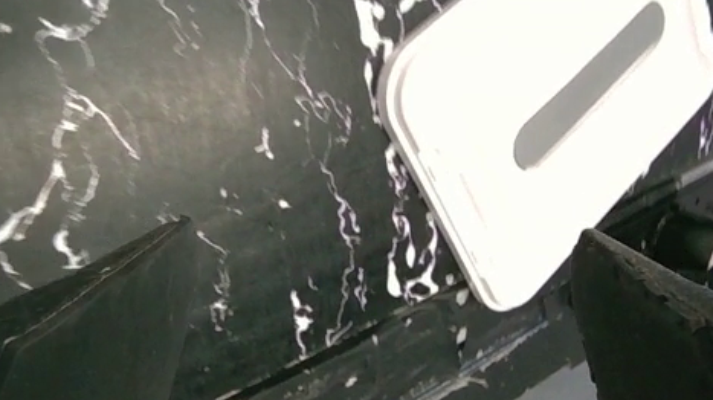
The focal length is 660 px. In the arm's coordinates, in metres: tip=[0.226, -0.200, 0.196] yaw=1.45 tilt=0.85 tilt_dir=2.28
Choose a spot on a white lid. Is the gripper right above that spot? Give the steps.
White lid: pixel (542, 87)
Where the gripper would land: (132, 99)
Error right in the image ≈ 0.247 m
Error up in the image ≈ -0.019 m
Image right, in the arm's axes = (cos(yaw), sin(yaw)) = (cos(1.45), sin(1.45)) = (0.121, 0.993)
Image up, in the arm's axes = (-sin(yaw), cos(yaw)) = (-0.993, 0.121)
Move = error right · image right + error up · image up = 0.247 · (0.121, 0.993) + (-0.019) · (-0.993, 0.121) = (0.049, 0.243) m
Goal = tip + move = (0.226, -0.200) + (0.049, 0.243) = (0.275, 0.043) m
Length of the move = √(0.049² + 0.243²) = 0.248 m
Lined up (within 0.02 m)? 0.248 ≥ 0.02, so no
